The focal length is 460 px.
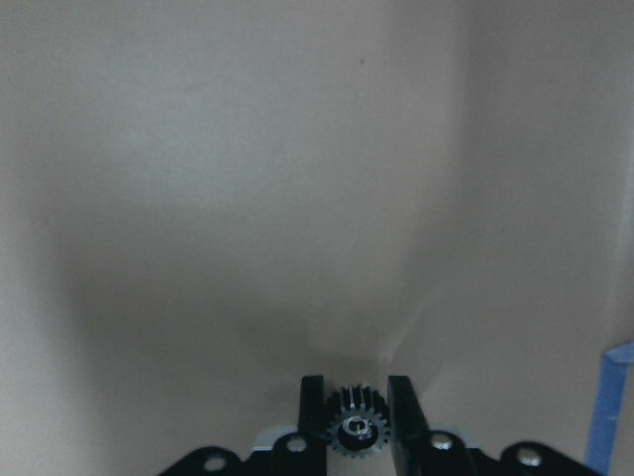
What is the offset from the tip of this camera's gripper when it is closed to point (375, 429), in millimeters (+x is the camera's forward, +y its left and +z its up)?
(-11, -6, -4)

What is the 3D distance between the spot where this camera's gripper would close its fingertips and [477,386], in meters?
0.044

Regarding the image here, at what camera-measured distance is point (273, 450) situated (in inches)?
4.38

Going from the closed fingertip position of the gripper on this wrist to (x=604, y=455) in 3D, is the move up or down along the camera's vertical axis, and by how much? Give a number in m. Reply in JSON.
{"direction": "down", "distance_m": 0.023}

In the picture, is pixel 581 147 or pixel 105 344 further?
pixel 105 344

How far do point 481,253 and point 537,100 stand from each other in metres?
0.048

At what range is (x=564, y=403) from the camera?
0.540 feet

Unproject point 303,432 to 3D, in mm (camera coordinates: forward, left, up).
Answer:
(119, 4, -50)

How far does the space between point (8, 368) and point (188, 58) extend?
125mm

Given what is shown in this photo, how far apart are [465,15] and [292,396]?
133mm

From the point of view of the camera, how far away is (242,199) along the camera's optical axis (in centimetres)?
14.3

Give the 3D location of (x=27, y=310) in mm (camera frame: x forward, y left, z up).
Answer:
(155, 99, -24)

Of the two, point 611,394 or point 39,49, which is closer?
point 39,49

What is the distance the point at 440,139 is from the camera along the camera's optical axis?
0.137 m

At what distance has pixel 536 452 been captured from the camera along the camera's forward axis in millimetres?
104

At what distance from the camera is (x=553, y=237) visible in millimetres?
146

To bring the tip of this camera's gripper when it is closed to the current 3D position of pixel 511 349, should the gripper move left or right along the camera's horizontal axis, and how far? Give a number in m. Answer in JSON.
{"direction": "right", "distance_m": 0.054}

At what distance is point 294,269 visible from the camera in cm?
15.0

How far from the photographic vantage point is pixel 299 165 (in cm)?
14.0

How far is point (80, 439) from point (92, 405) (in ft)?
0.055

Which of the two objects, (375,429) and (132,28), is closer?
(132,28)

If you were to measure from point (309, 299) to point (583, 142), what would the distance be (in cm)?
9.7

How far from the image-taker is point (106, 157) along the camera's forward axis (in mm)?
139

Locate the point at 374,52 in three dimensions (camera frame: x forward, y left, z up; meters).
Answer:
(0.130, -0.016, 0.053)

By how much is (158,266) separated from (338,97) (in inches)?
3.08
